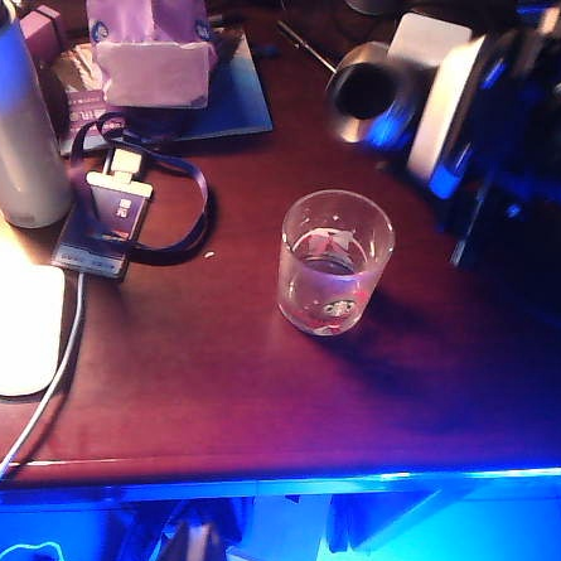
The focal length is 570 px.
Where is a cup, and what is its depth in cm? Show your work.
Location: (338, 238)
Endpoints: (330, 334), (341, 191)
Span in the image = sqrt((341 - 330)^2 + (334 - 191)^2) = 143 px
True span ≈ 11.2 cm
Distance = focal length * true span / span in the image = 570 * 11.2 / 143 = 44.6 cm
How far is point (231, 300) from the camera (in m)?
0.476
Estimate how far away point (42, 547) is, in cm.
112.6
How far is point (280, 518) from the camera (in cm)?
99.7
